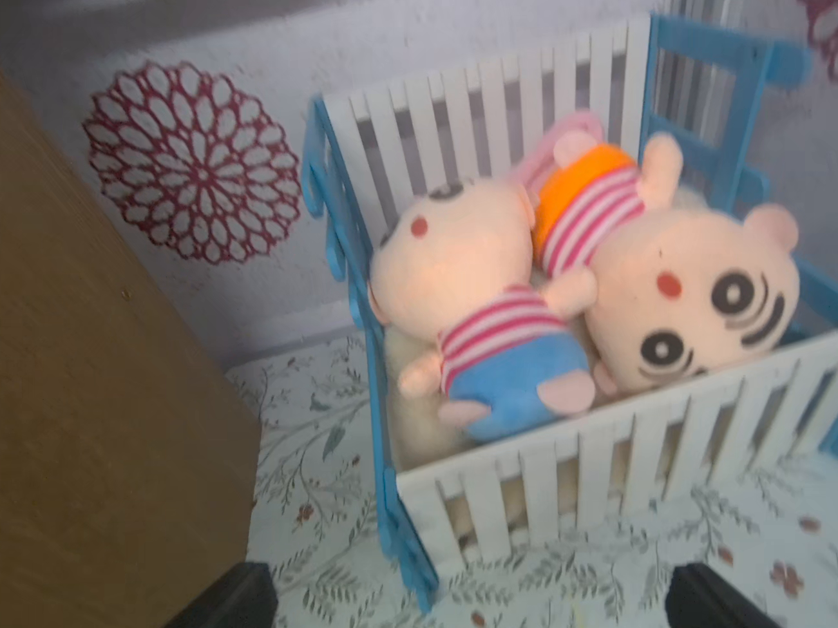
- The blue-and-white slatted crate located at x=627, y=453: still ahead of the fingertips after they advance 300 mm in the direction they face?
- No
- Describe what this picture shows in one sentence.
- Two plush toys in striped tops lie in a small blue and white slatted toy crib, seen from above between the dark tips of a gripper.
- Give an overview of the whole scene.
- A toy crib with blue ends and white slatted sides stands on a surface printed with leaves and flowers, holding two pale plush toys with striped tops, one with a blue lower half and one with an orange lower half. Behind it is a pale wall with a dark red floral medallion, and a plain brown surface fills the left side. Two dark gripper tips show along the bottom edge.
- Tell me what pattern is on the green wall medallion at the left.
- The medallion on the wall is dark red or maroon rather than green, and it has a layered flower-petal pattern.
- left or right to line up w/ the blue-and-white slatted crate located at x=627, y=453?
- Right
